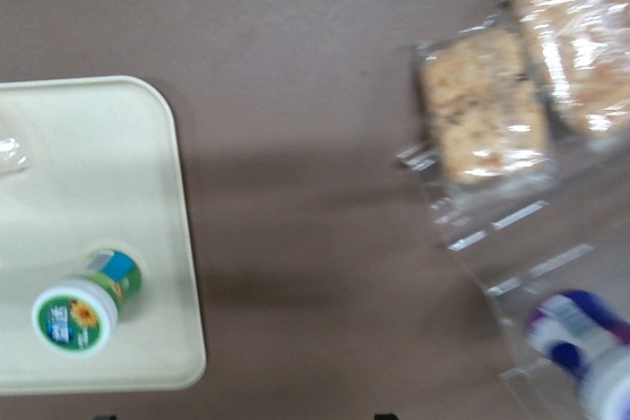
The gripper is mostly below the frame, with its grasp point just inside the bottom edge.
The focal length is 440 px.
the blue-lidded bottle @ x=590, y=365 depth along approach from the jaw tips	7.1 cm
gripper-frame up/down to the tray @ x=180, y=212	7.3 cm up
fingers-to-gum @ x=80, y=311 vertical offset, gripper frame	0.6 cm up
